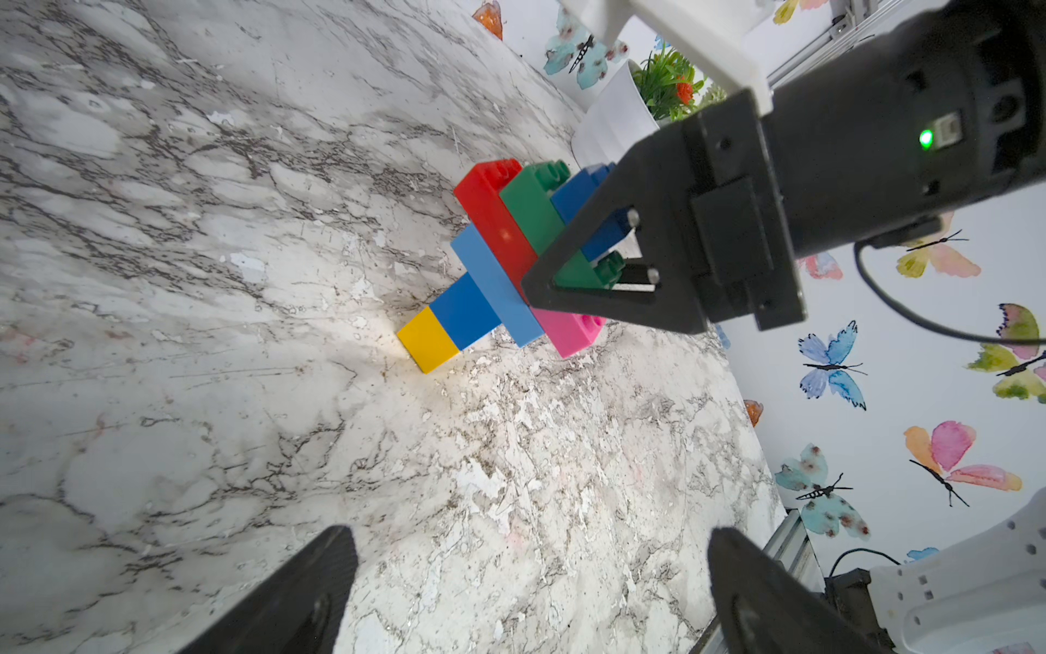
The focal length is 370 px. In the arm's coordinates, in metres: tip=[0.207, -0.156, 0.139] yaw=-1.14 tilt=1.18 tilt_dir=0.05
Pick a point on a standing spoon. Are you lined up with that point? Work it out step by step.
Standing spoon: pixel (497, 255)
Where the gripper would land if lowered straight down: (344, 560)
Gap right in the image: about 0.004 m
Gap up in the image: about 0.115 m
Image right, in the arm's axes = (cos(yaw), sin(yaw)) = (cos(-1.14), sin(-1.14)) = (0.418, -0.909)
Image up, in the arm's axes = (-sin(yaw), cos(yaw)) = (0.909, 0.418)
Move = gap right * image right + gap up * image up = 0.004 * (0.418, -0.909) + 0.115 * (0.909, 0.418) = (0.106, 0.044) m
Target = tip + move = (0.207, -0.156) + (0.106, 0.044) = (0.313, -0.112) m
Distance to move = sqrt(0.106^2 + 0.044^2) = 0.115 m
Lined up (within 0.02 m)? 0.115 >= 0.02, so no
